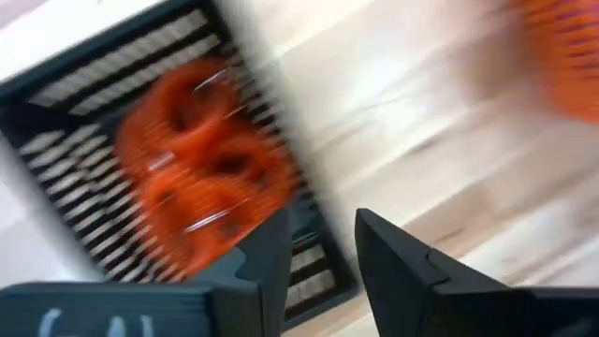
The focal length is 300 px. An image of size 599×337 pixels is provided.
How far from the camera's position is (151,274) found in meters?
0.157

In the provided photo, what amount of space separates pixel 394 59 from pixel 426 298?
0.159m

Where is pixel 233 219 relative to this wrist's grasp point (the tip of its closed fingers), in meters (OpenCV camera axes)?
(-0.045, 0.005, 0.046)

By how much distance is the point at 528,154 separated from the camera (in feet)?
0.667

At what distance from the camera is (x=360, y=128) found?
0.191m

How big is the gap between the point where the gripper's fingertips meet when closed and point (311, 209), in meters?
0.070

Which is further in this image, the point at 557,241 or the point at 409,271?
the point at 557,241

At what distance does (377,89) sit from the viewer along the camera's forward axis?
187 mm

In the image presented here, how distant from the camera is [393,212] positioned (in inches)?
7.97

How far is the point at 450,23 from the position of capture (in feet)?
0.603

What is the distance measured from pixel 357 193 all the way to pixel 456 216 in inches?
2.85

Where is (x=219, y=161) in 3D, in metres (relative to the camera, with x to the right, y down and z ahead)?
(-0.045, -0.005, 0.165)

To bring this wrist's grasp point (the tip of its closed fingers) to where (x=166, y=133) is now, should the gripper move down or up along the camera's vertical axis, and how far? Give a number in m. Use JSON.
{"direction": "up", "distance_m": 0.038}

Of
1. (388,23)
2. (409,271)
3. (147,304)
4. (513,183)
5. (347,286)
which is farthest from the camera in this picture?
(513,183)

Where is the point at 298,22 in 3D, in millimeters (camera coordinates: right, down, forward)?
(-2, -87, 177)

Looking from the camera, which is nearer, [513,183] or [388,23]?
[388,23]

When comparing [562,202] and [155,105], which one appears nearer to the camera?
[155,105]

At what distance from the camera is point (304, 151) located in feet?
0.625

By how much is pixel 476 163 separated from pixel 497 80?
5.4 cm

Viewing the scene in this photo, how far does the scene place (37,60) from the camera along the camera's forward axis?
0.169 meters

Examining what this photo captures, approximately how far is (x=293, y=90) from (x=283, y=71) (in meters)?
0.012

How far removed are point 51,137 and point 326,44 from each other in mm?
151

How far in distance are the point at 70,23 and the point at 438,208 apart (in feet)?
0.817

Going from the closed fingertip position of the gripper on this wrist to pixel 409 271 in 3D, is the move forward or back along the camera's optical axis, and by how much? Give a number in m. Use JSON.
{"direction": "back", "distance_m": 0.042}

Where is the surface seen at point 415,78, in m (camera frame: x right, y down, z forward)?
(0.071, -0.058, 0.188)

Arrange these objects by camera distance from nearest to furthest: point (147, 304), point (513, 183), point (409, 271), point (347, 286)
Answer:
point (147, 304) → point (409, 271) → point (347, 286) → point (513, 183)

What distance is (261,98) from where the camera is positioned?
17.5cm
